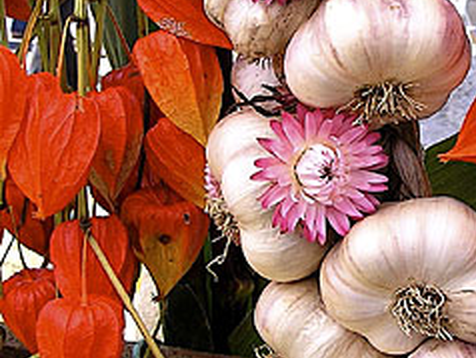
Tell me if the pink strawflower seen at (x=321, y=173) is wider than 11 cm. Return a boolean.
false
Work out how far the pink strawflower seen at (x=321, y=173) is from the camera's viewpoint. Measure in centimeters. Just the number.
60.6
